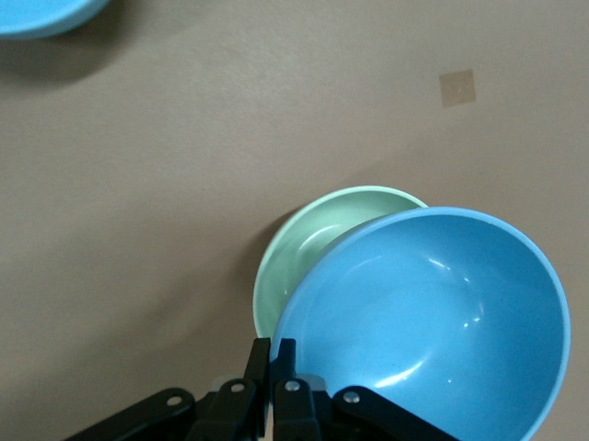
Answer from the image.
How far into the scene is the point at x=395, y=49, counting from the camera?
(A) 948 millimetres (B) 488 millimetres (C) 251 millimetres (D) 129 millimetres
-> (C) 251 millimetres
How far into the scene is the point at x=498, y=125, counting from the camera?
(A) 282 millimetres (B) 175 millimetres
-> (A) 282 millimetres
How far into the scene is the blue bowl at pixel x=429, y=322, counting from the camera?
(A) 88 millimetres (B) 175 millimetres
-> (B) 175 millimetres
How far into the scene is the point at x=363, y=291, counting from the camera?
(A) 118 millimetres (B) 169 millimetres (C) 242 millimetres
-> (B) 169 millimetres
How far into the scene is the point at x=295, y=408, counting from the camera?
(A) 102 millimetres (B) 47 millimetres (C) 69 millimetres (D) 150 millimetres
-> (A) 102 millimetres
